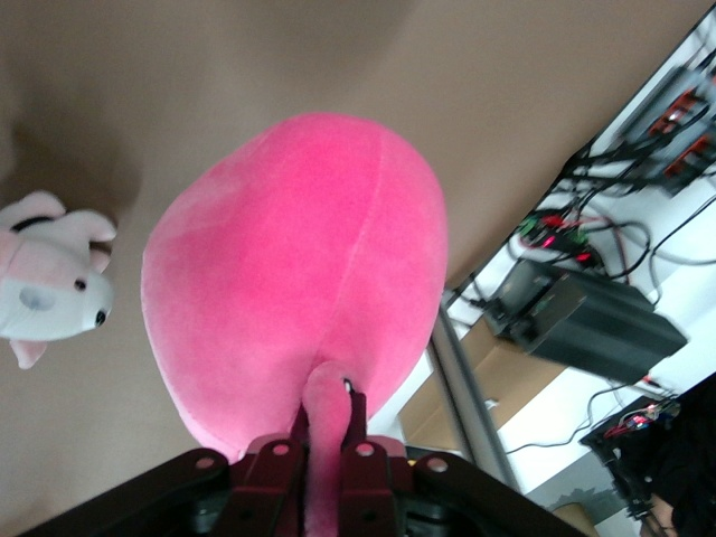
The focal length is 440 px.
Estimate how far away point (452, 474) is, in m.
0.11
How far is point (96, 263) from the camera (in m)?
0.50
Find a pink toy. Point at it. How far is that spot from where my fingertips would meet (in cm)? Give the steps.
Where the fingertips would meet: pixel (334, 437), depth ≈ 16.4 cm
Pink toy: pixel (294, 269), depth ≈ 15.9 cm
Forward = object depth - fingertip depth = 15.9 - 16.4 = -0.5 cm
Right of the fingertips ≈ -1.4 cm
Down from the fingertips ≈ -6.4 cm
Straight-line distance = sqrt(forward^2 + right^2 + down^2) = sqrt((-0.5)^2 + (-1.4)^2 + (-6.4)^2) = 6.6 cm
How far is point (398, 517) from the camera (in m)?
0.11
